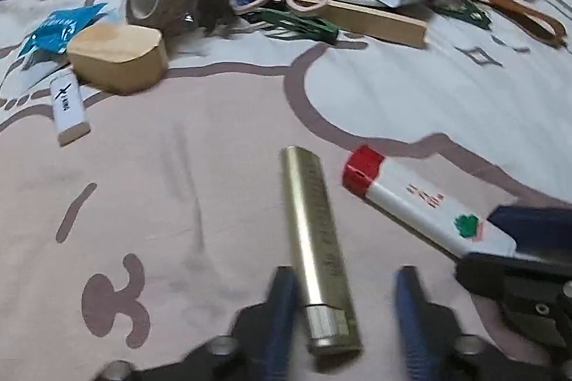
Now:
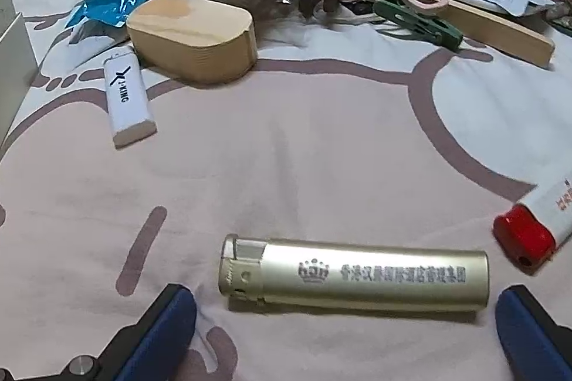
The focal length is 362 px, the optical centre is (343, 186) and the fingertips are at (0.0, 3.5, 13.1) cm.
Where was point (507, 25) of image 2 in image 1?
[381, 15]
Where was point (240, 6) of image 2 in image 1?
[153, 27]
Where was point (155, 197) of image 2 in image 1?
[89, 176]
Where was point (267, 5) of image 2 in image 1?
[175, 24]
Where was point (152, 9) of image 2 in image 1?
[87, 36]
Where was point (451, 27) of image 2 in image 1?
[329, 24]
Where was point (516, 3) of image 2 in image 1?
out of view
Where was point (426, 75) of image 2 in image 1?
[302, 66]
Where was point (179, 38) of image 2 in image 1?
[105, 57]
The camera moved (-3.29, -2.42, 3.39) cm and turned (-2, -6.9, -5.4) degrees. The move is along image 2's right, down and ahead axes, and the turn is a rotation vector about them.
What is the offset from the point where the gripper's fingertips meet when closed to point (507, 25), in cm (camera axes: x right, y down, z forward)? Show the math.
Same point in image 1: (381, 15)
Lens distortion: too large to triangulate
Depth: about 18.2 cm
Right of the camera: about 9.7 cm
Down from the camera: about -9.5 cm
From the fingertips = (right, down, depth) - fingertips = (9.7, -9.5, 18.2) - (0.0, 3.5, 13.1) = (9.7, -13.0, 5.1) cm
Is that point where the fingertips would close? no
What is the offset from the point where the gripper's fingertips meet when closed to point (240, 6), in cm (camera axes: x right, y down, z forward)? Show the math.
Same point in image 1: (153, 27)
Lens distortion: too large to triangulate
Depth: about 16.7 cm
Right of the camera: about -5.4 cm
Down from the camera: about -9.5 cm
From the fingertips = (right, down, depth) - fingertips = (-5.4, -9.5, 16.7) - (0.0, 3.5, 13.1) = (-5.4, -13.0, 3.6) cm
Is that point where the fingertips would close? no
